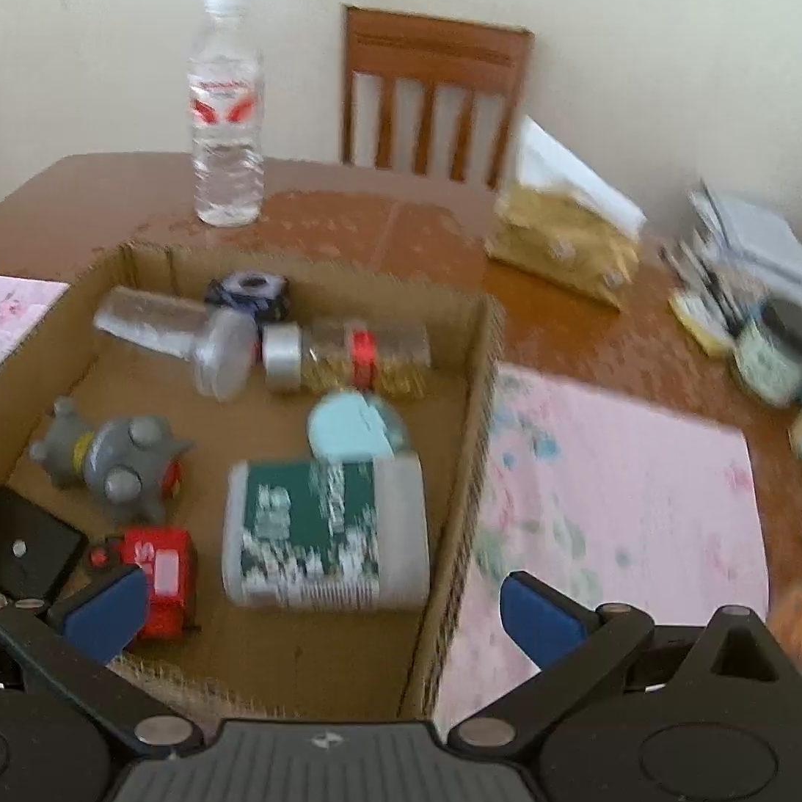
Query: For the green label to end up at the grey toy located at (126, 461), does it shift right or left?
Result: left
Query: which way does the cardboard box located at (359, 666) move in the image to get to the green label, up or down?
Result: up
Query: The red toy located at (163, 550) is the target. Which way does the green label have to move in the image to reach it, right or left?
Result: left
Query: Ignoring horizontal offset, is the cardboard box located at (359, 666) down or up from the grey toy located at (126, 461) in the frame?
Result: down
